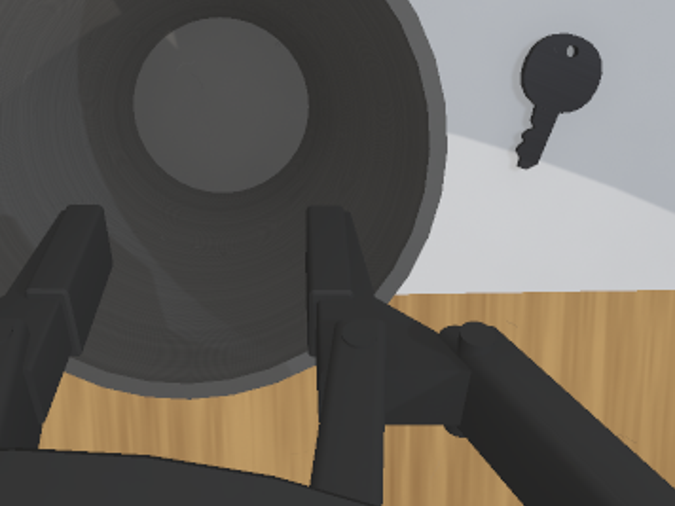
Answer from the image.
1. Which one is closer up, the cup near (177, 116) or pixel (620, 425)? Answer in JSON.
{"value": "cup near (177, 116)"}
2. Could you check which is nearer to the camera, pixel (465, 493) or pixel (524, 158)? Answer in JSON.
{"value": "pixel (524, 158)"}
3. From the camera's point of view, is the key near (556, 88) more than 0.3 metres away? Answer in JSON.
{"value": false}
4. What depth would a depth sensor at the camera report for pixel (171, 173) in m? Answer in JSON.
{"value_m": 0.216}
